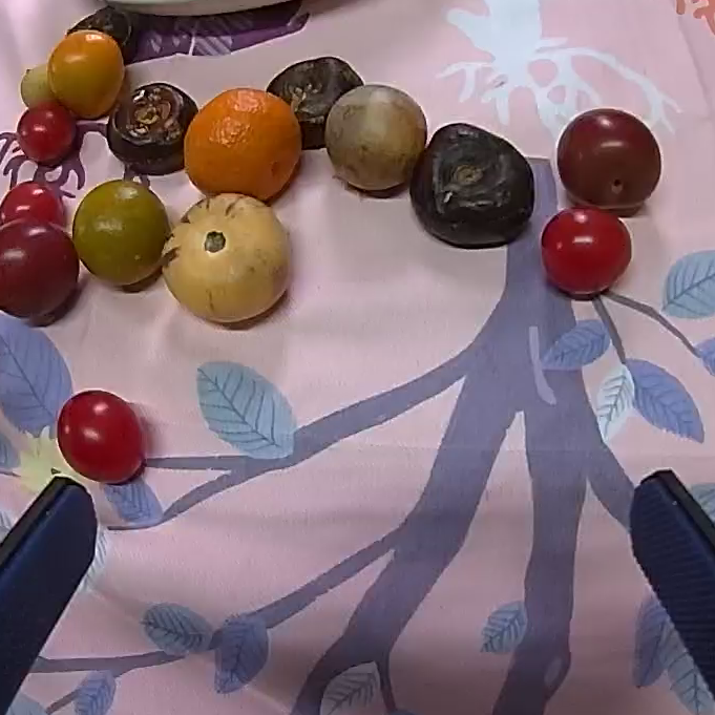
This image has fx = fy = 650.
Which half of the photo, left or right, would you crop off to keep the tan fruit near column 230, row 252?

right

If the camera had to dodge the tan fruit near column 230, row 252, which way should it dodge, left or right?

right

